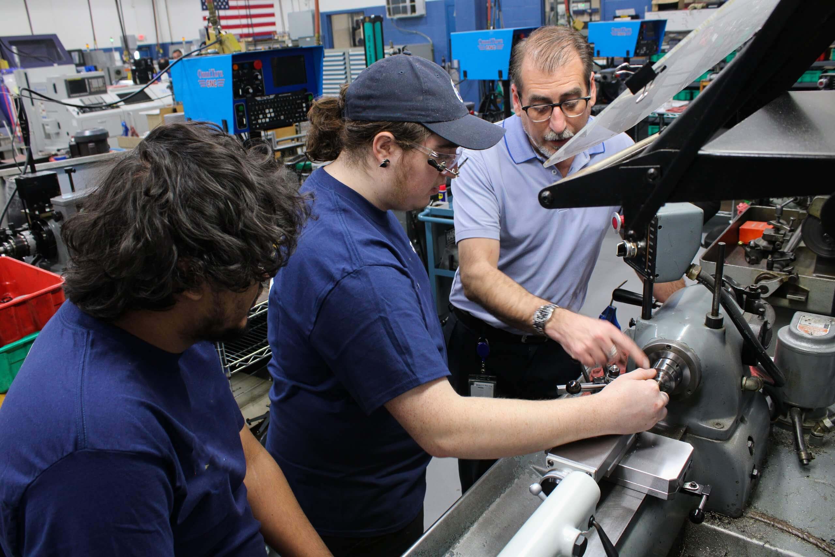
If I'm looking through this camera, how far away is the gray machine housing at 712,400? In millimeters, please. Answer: 1284 millimeters
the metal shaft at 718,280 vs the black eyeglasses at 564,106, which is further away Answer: the black eyeglasses
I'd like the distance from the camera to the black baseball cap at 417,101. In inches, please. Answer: 49.7 inches
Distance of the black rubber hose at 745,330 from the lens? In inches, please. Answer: 51.3 inches
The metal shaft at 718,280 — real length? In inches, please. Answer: 4.7 inches
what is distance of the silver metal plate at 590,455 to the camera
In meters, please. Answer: 1.131 meters
